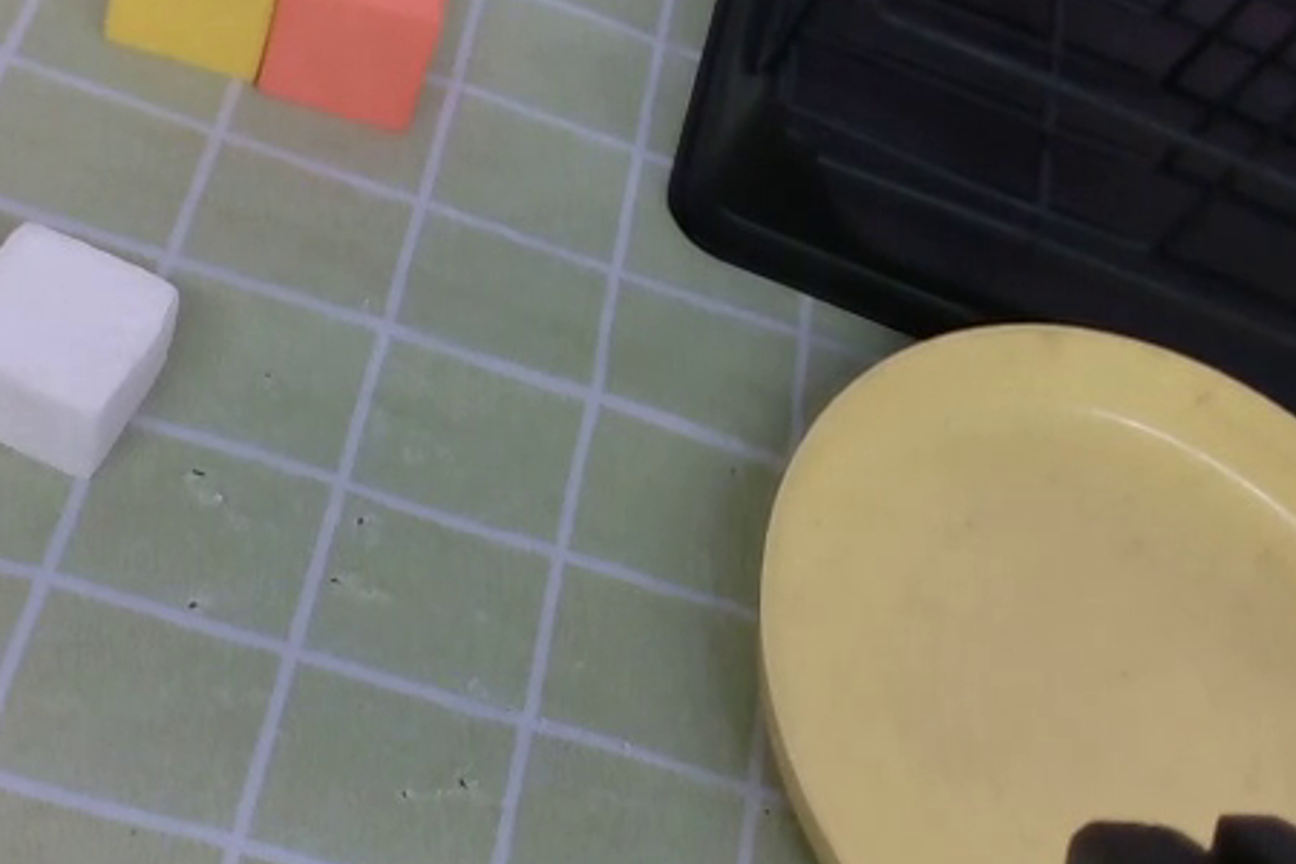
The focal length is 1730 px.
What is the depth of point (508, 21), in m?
0.455
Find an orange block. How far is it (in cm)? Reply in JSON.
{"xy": [361, 10], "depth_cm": 39.3}
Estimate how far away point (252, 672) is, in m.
0.337
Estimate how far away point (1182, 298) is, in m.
0.417
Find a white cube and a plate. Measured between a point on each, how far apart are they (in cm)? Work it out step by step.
White cube: at (53, 349), depth ≈ 33.3 cm
Plate: at (1078, 586), depth ≈ 40.4 cm
Gap in the image plane ≈ 22.4 cm
Depth gap = 40.4 - 33.3 = 7.1 cm
Distance = sqrt(gap in the image plane^2 + depth gap^2) = sqrt(22.4^2 + 7.1^2) = 23.5 cm
